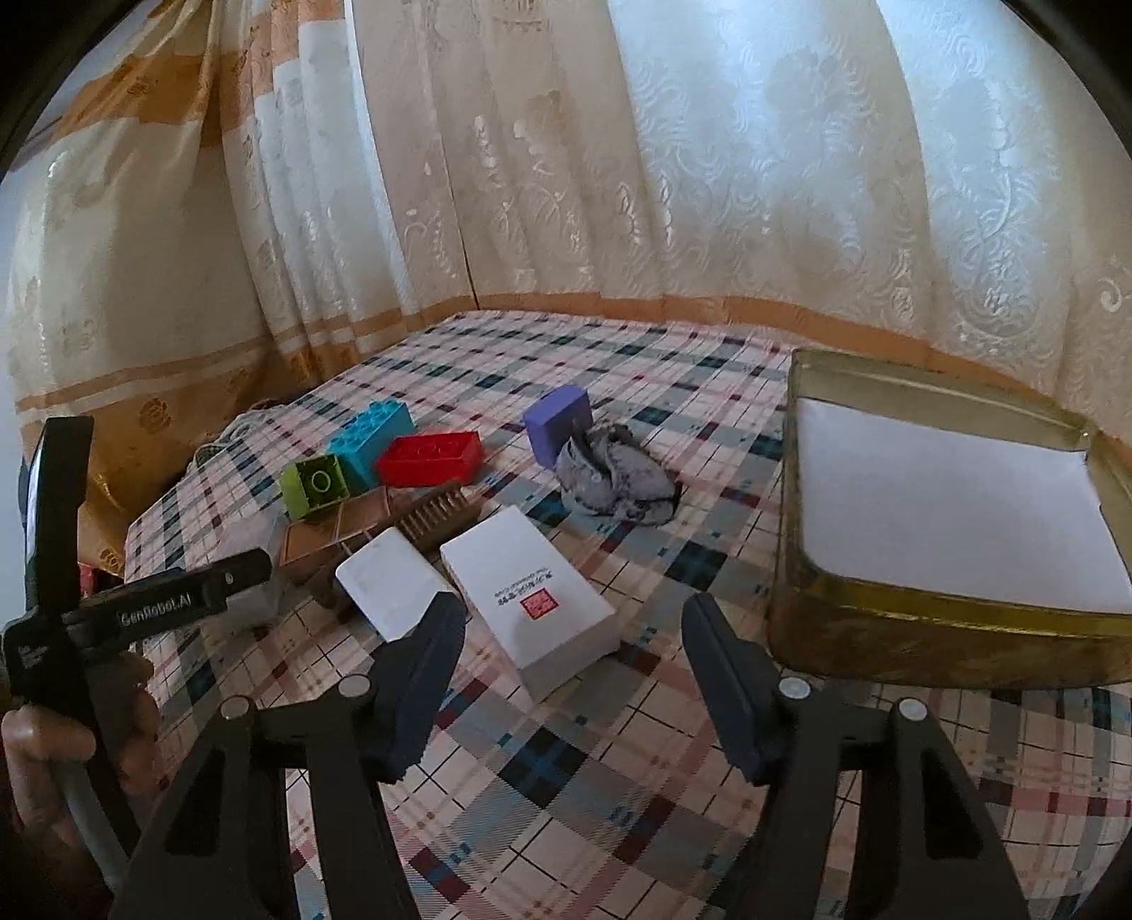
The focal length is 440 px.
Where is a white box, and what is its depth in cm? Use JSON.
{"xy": [552, 624], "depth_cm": 14.6}
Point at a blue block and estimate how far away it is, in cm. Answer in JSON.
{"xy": [363, 439], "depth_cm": 25.6}
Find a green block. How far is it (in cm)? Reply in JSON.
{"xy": [312, 483], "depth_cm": 22.8}
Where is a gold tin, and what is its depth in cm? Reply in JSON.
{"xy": [831, 624], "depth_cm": 11.8}
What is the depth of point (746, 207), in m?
0.333
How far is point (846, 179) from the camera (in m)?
0.239
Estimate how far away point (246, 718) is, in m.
0.054
